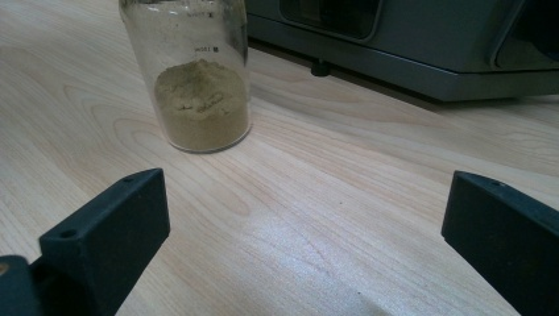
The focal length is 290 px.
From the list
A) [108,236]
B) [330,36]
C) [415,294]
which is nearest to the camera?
[108,236]

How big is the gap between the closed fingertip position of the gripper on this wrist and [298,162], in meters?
0.03

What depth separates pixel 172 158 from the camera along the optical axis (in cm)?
14.3

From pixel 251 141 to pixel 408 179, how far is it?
79 mm

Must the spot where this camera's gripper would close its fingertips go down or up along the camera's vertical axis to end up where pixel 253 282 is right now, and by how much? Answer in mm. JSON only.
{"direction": "down", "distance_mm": 37}

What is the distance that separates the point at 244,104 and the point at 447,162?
0.10 m

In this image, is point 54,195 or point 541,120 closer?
point 54,195

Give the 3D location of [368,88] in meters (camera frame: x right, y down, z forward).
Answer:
(0.058, -0.045, 0.186)

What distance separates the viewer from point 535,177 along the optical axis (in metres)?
0.13

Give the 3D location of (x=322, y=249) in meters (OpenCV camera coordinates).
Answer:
(0.016, 0.035, 0.108)

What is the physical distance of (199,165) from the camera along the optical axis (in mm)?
140

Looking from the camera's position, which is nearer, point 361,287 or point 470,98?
point 361,287

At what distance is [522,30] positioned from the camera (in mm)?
132

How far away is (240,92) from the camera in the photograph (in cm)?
13.7

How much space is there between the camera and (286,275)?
0.10 m

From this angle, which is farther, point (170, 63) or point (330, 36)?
point (330, 36)

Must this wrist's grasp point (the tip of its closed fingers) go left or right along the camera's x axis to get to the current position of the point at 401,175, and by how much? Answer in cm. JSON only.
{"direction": "right", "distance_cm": 4.8}

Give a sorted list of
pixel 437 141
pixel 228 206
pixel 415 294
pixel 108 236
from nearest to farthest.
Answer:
pixel 108 236 → pixel 415 294 → pixel 228 206 → pixel 437 141

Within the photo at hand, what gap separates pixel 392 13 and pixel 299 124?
0.253 ft

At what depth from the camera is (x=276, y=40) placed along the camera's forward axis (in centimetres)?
21.2

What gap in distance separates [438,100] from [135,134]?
0.592 ft

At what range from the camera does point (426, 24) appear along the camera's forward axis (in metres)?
0.15

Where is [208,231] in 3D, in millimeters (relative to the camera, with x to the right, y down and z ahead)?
(-28, 29, 114)

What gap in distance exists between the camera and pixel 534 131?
0.515 ft

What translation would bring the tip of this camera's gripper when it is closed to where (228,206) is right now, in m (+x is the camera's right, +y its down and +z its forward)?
(-0.030, 0.014, 0.010)

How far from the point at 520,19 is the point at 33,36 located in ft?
1.26

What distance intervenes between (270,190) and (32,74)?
21.9 centimetres
